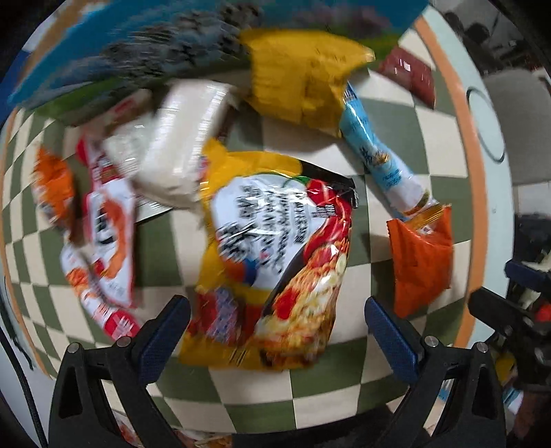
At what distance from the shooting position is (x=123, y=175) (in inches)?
5.77

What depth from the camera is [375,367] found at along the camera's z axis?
0.191 meters

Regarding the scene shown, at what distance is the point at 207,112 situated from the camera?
0.141 metres

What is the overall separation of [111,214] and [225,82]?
152 mm

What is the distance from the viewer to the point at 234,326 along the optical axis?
0.154m

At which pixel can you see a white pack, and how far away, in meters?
(172, 152), 0.142 meters

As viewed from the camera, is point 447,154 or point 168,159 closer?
point 168,159

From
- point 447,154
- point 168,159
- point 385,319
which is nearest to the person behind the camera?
point 385,319

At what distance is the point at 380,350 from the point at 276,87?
0.264 meters

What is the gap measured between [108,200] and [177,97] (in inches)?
4.29

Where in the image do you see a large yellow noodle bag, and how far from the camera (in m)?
[276, 262], 0.146 m

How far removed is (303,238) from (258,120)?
0.331 feet

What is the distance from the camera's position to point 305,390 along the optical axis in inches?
7.38

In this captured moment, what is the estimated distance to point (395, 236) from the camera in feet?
0.519

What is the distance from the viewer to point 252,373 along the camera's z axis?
0.589 ft

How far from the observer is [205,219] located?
15.5cm

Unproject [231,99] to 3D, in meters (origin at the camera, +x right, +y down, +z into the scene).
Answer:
(-0.037, -0.111, 0.146)

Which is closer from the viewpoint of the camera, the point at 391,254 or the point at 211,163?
the point at 211,163

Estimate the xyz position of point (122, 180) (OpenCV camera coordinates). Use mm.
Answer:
(-136, -48, 147)
